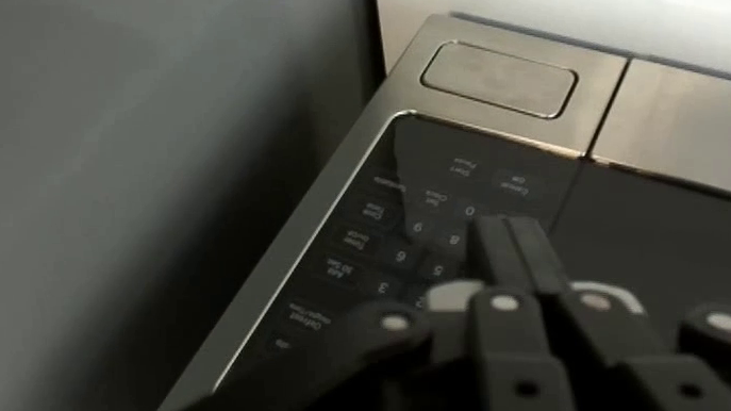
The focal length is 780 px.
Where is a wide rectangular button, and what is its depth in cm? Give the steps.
Pixel: (497, 79)
Opposite edges: (430, 62), (567, 96)
Size in pixels = √((567 − 430)² + (96 − 62)²) = 141 px
True size ≈ 6.3 cm
Distance from the camera = focal length × true size / size in pixels = 780 × 6.3 / 141 = 34.9 cm
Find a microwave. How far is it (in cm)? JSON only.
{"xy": [724, 193], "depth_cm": 30.2}
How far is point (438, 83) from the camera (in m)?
0.352
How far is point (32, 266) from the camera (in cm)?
29.6
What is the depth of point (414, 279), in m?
0.293
